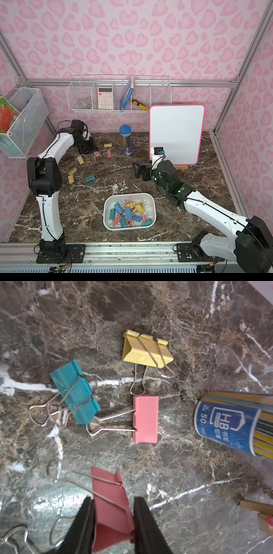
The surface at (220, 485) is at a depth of 31 cm.
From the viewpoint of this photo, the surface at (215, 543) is 35 cm away.
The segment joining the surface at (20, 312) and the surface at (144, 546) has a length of 17 cm.
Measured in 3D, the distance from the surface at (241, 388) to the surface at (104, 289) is 25 cm.
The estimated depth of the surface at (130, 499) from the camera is 21 cm.
